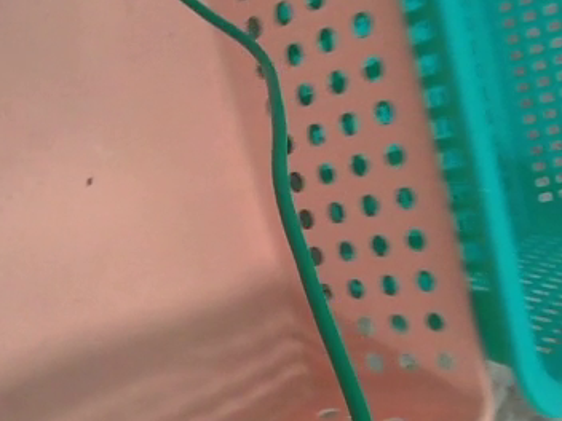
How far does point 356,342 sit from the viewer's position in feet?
0.78

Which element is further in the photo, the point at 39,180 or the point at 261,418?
the point at 261,418

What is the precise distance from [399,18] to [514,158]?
0.802 feet

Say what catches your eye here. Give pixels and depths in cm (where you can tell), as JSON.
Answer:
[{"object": "single green cable", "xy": [302, 252]}, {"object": "pink basket", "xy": [39, 236], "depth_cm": 19.7}]

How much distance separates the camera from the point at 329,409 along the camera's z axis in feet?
0.78

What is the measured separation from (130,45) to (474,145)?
12.4 centimetres

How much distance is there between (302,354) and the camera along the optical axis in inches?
10.01

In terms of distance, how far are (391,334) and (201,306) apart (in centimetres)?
7.0

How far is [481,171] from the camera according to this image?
0.599ft

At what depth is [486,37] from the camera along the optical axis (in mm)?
408

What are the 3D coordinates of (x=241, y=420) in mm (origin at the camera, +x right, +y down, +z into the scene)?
(-14, 79, 233)

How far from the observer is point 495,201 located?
18.5 centimetres

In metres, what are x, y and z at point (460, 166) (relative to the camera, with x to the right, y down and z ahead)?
(0.055, -0.014, 0.189)

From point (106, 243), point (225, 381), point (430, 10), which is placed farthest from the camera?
point (225, 381)

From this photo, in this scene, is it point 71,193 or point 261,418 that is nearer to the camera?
point 71,193

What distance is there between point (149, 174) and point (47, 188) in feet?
0.12

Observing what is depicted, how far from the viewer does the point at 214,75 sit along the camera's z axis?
25.0 cm

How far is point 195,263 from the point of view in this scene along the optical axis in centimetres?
23.1
